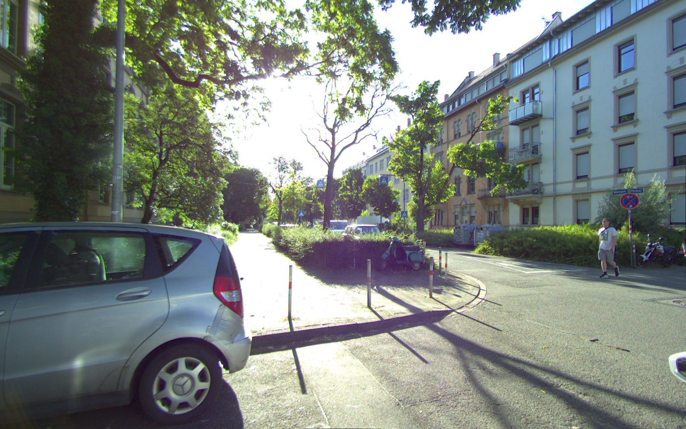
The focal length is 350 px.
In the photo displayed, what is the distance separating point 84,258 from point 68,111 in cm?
632

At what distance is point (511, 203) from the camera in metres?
33.5

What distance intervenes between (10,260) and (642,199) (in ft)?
67.4

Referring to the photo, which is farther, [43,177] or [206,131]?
[206,131]

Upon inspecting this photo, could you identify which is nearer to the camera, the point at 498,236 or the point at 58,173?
the point at 58,173

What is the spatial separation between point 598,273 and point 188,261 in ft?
39.8

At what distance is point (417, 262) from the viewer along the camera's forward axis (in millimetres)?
11635

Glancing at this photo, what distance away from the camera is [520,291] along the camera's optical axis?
839 centimetres

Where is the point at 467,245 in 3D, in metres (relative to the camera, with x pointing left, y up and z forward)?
(-8.35, -1.83, 24.07)

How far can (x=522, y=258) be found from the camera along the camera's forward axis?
16.8m

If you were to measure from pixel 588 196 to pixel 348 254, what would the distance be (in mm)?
23006

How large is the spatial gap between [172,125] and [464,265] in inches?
609

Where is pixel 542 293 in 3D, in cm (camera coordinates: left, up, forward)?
(-452, -168, 805)

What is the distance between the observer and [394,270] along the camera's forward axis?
1121cm

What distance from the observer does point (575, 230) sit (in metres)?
16.6

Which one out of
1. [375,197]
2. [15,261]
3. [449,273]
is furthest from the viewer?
[375,197]

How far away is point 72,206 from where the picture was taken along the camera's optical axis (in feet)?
27.4

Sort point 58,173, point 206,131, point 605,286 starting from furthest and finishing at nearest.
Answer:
1. point 206,131
2. point 605,286
3. point 58,173

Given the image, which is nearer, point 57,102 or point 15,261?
point 15,261

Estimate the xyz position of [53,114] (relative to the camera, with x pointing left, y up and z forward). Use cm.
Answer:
(668, 226, 804)

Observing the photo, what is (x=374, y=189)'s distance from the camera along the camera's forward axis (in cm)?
3936

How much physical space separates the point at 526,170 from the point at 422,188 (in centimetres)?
896

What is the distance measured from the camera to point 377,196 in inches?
1544
